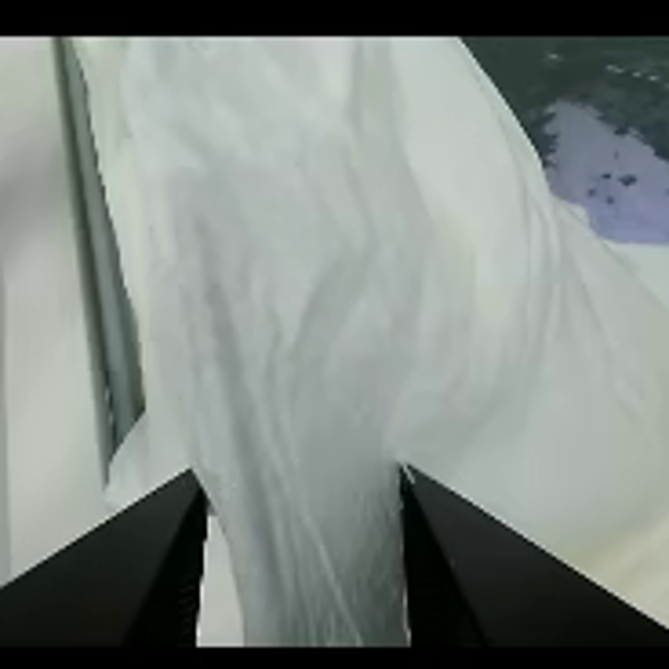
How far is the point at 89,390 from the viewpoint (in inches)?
20.21

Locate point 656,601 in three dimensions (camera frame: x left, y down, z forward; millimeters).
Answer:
(-116, 96, 301)

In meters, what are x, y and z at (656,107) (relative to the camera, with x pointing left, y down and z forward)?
(-0.170, -0.120, 0.459)

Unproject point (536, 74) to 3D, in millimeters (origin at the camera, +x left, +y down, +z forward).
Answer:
(-117, -151, 502)

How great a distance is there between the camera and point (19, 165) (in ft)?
2.264

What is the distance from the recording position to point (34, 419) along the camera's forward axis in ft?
1.684

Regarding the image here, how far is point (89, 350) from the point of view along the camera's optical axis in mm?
535

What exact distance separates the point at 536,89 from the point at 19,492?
0.382 meters

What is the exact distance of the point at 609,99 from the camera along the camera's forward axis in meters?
0.472

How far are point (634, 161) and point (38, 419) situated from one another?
0.374 metres

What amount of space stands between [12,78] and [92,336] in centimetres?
36.0

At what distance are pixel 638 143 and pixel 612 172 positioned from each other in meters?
0.022

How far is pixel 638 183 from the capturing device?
436 mm

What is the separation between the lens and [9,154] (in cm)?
70.5

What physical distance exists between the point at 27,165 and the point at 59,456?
30.4cm

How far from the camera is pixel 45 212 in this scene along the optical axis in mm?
641

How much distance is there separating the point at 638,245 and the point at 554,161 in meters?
0.078

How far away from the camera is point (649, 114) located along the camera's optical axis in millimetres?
458
